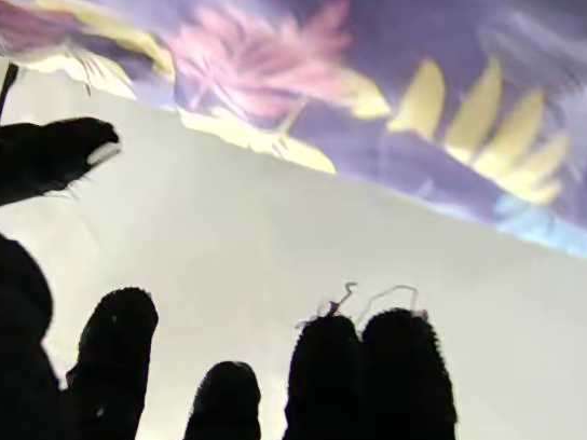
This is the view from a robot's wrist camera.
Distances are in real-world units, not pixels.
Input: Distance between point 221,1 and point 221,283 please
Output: 536 mm.
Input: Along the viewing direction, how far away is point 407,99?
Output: 147 mm.
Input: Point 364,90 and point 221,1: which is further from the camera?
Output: Point 364,90.
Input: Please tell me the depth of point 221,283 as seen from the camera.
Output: 640 mm.
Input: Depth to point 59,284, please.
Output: 746 mm.
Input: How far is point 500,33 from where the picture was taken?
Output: 127 mm.
